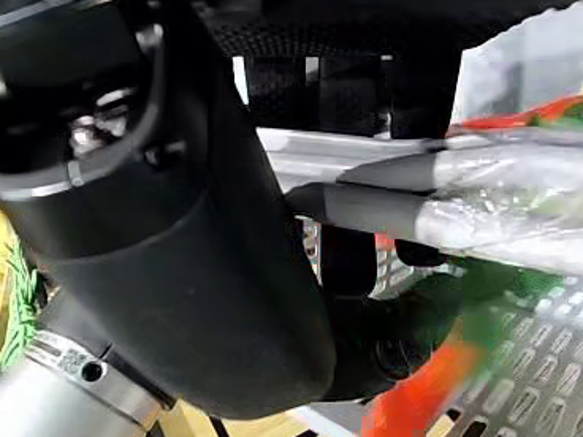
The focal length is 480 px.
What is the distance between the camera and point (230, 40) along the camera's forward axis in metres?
0.072

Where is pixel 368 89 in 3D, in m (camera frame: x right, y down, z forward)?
(0.022, -0.036, 0.132)

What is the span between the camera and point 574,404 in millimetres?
266

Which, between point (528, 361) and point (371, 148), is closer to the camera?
point (371, 148)

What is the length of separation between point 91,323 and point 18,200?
10.1 cm

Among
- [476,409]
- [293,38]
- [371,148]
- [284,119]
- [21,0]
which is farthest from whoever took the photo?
[476,409]

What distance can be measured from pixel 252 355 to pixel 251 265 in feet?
0.061

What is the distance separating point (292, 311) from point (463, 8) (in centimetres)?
5.0

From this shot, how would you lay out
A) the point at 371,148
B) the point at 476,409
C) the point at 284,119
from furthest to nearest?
the point at 476,409 → the point at 284,119 → the point at 371,148

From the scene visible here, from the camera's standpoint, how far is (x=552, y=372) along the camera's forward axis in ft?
0.961

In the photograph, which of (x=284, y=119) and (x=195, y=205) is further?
(x=284, y=119)

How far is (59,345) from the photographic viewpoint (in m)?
0.141

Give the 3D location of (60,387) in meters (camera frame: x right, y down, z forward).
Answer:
(-0.062, 0.045, 0.132)

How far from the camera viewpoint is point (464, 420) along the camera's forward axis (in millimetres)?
263

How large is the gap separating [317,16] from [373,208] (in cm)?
3.8

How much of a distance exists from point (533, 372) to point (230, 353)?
282mm

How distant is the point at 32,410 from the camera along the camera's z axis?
0.127 m

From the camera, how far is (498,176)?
0.244 ft

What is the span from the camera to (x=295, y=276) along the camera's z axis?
75mm

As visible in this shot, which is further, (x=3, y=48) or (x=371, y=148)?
(x=371, y=148)

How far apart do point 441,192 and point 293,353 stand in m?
0.038

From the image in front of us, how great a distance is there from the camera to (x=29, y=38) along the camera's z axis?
52mm

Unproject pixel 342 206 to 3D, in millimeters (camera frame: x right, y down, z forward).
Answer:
(10, -2, 94)
